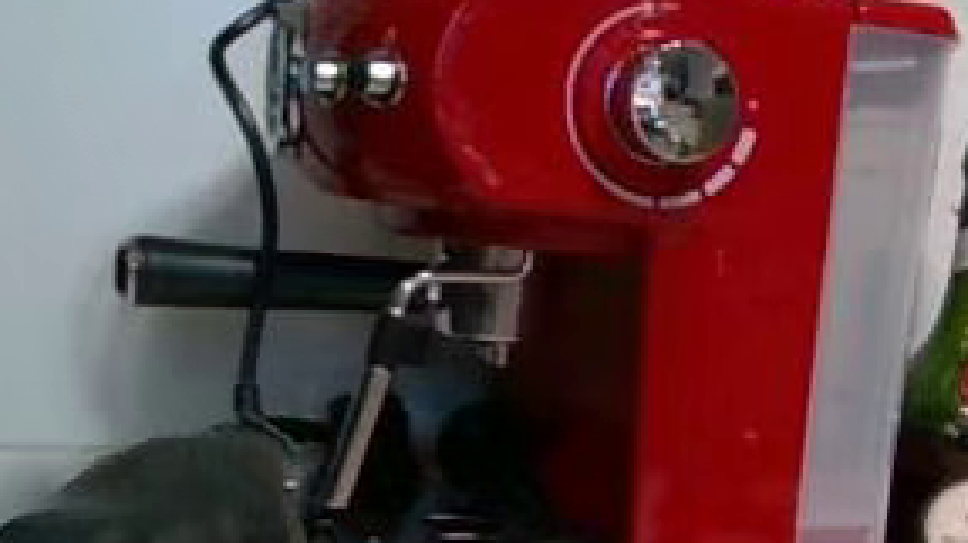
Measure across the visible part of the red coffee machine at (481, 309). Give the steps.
True size ≈ 26.3 cm
Edges: (240, 275), (897, 370)
Size in pixels = √((897 - 240)² + (370 - 275)²) = 664 px
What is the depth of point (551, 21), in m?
0.47
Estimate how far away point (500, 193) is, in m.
0.48
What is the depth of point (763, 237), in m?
0.52
